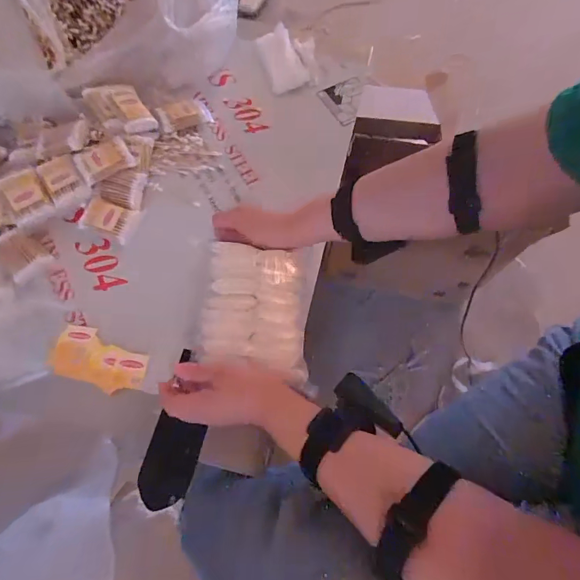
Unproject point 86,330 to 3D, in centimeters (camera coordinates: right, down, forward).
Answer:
(-26.4, 5.3, 52.6)

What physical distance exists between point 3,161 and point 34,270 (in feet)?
0.710

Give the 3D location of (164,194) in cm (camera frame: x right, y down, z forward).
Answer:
(-19.2, -14.6, 62.1)

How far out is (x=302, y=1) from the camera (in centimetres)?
145.8

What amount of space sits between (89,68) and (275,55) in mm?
321

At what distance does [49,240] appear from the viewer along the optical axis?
1.871 feet

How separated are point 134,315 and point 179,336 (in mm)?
67

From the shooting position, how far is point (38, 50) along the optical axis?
0.598 meters

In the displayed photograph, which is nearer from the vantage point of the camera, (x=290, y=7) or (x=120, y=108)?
(x=120, y=108)

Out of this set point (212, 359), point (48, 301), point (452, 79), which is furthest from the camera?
point (452, 79)

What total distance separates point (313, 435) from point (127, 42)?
0.666 meters

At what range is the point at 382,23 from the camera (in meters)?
1.508

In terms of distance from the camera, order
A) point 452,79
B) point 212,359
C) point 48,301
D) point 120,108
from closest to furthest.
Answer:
point 212,359 → point 48,301 → point 120,108 → point 452,79

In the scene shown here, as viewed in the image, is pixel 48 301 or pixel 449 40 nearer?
pixel 48 301

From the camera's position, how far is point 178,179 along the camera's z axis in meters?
0.637

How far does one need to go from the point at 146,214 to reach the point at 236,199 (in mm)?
134

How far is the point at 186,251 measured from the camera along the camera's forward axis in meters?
0.570

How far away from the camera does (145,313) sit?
0.540m

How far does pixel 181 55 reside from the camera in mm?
699

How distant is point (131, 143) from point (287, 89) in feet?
0.994

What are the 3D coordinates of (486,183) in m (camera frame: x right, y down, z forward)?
(0.180, -0.098, 0.372)

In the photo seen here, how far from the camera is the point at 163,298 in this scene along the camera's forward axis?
0.552m

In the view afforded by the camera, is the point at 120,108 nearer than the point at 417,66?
Yes
